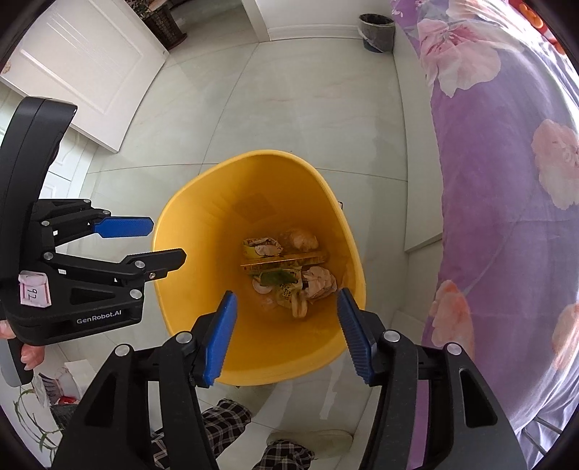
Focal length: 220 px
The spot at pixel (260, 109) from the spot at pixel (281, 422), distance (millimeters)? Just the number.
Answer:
1032
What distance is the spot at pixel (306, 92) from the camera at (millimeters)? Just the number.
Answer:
678
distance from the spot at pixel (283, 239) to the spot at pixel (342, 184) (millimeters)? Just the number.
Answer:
285
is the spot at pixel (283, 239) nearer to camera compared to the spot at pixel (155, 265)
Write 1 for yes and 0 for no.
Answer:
0
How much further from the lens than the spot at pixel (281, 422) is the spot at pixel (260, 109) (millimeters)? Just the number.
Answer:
212
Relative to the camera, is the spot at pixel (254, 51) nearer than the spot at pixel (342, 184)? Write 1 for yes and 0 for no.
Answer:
0
